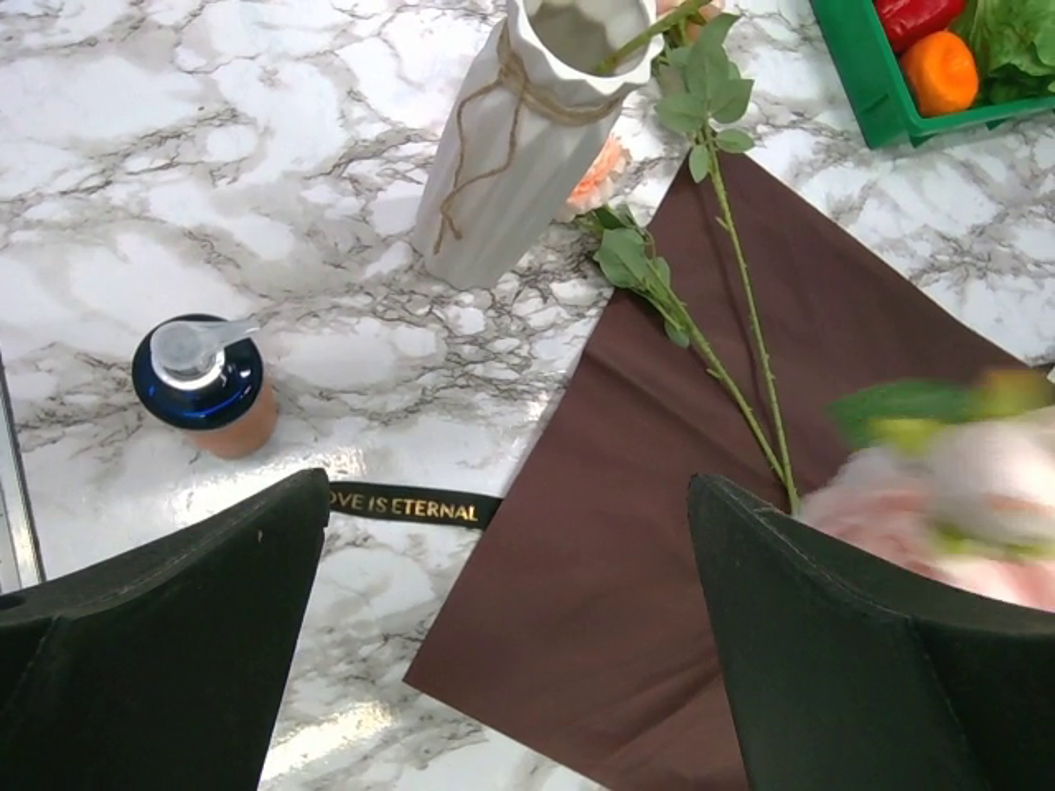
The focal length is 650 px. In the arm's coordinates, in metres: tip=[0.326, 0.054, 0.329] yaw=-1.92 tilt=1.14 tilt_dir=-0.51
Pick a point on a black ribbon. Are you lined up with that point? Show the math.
Black ribbon: pixel (371, 501)
Going straight down, the gripper lands at: (379, 533)
Offset right in the image ≈ -0.007 m
Offset up in the image ≈ 0.021 m
Image right, in the arm's axes = (cos(yaw), sin(yaw)) = (cos(-1.92), sin(-1.92)) = (-0.342, -0.940)
Image up, in the arm's axes = (-sin(yaw), cos(yaw)) = (0.940, -0.342)
Move = offset right × image right + offset up × image up = -0.007 × (-0.342, -0.940) + 0.021 × (0.940, -0.342) = (0.022, -0.001) m
Goal = tip + move = (0.326, 0.054) + (0.022, -0.001) = (0.348, 0.053) m
Length of the move = √(0.022² + (-0.001)²) = 0.022 m
Lined up (within 0.02 m)? 0.022 ≥ 0.02, so no
